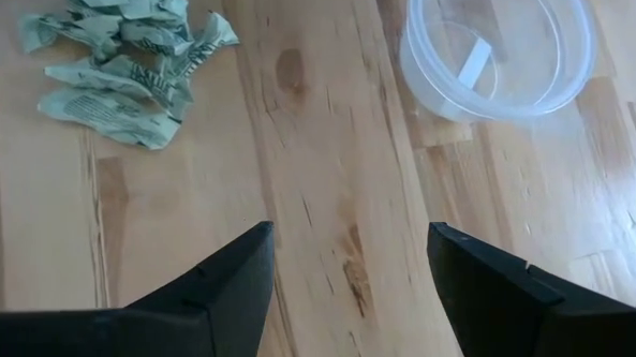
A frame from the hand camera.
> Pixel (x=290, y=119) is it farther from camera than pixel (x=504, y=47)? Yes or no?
No
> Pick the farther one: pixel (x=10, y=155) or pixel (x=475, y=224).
Pixel (x=475, y=224)
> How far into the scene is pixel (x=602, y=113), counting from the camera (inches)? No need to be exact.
Around 10 in
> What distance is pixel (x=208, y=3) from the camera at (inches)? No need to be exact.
Around 8 in
